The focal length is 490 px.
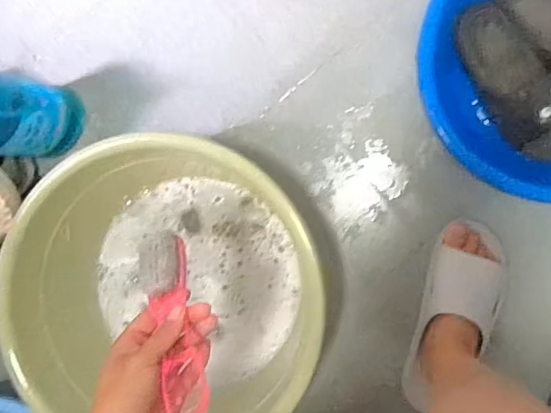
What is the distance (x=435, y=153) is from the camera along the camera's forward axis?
676mm

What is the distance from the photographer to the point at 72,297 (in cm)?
72.1

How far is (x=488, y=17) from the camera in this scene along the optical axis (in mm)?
593

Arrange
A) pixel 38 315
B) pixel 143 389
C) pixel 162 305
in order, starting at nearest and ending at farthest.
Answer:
pixel 143 389, pixel 162 305, pixel 38 315

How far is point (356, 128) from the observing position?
69.4 cm

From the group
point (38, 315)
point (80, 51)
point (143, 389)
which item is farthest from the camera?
point (80, 51)

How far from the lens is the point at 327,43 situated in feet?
2.322

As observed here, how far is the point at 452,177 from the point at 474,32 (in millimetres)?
200

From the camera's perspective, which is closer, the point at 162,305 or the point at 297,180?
the point at 162,305

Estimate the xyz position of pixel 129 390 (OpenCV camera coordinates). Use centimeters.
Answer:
(-10.4, 13.3, 37.8)

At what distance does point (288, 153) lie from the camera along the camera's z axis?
72.5cm

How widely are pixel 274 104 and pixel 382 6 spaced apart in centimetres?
21.1

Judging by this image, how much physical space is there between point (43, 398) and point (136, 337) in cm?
33.5

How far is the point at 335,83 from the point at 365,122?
0.076 meters

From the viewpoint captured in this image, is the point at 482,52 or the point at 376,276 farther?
the point at 376,276

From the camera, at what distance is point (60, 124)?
0.732 m

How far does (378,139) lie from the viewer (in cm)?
68.7

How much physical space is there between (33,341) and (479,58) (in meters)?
0.681

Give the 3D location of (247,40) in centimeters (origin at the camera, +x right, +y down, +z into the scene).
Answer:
(-3.7, -24.5, 71.8)

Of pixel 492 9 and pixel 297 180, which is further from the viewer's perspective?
pixel 297 180

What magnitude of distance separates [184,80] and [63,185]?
0.742 ft

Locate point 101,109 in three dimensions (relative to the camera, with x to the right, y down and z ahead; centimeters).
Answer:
(-26.0, -14.8, 77.2)

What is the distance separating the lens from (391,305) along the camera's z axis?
703mm
